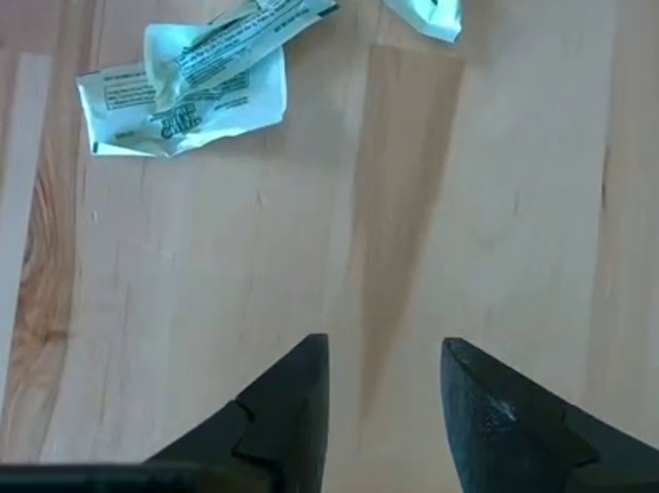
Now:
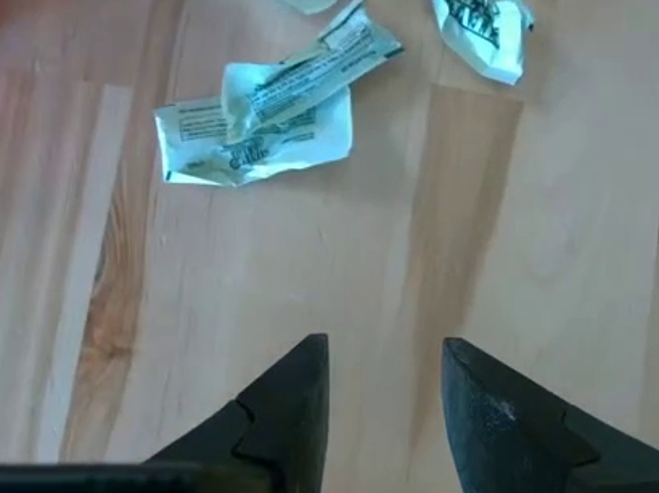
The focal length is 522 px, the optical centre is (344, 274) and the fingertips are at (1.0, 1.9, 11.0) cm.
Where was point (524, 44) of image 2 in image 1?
out of view
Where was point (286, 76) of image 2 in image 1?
[215, 37]
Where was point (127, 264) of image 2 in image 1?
[58, 242]
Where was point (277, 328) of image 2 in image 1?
[221, 301]
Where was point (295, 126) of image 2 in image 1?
[228, 91]
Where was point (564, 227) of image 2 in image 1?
[509, 187]
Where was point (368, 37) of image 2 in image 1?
out of view
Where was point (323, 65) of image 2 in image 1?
[254, 24]
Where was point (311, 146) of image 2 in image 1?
[245, 112]
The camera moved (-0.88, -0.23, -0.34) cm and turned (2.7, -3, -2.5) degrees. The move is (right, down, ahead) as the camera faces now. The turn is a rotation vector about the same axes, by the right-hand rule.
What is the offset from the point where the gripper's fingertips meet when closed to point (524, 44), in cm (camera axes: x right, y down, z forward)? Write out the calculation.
In image 1: out of view, so can't triangulate
Depth ≈ 16.0 cm
Right of the camera = (x − centre x) × depth ÷ focal length = (524 − 344) × 16.0 ÷ 522 = 5.5 cm
Down from the camera = (y − centre y) × depth ÷ focal length = (44 − 274) × 16.0 ÷ 522 = -7.0 cm
From the fingertips = (right, down, depth) − fingertips = (5.5, -7.0, 16.0) − (1.0, 1.9, 11.0) = (4.5, -8.9, 5.0) cm
Would closing now pinch that exact spot? no
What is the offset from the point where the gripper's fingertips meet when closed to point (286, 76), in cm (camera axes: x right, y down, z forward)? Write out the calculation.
In image 1: (215, 37)
Lens distortion: small
With the camera's turn undone = (215, 37) rotated by (-2.7, 3, 2.5) degrees = (255, 64)
Parallax in x = 255 − 286 = -31 px
Pixels from centre = 255 − 344 = -89 px
Depth = (focal length × move right − pixels from centre × move ahead) ÷ parallax = (522 × (-0.88) − (-89) × (-0.34)) ÷ (-31) = (-459.36 − 30.26) ÷ (-31) = -489.62 ÷ (-31) = 15.8 cm
Right of the camera = (x − centre x) × depth ÷ focal length = (286 − 344) × 15.8 ÷ 522 = -1.8 cm
Down from the camera = (y − centre y) × depth ÷ focal length = (76 − 274) × 15.8 ÷ 522 = -6.0 cm
From the fingertips = (right, down, depth) − fingertips = (-1.8, -6.0, 15.8) − (1.0, 1.9, 11.0) = (-2.8, -7.9, 4.8) cm
Would closing now pinch that exact spot? no
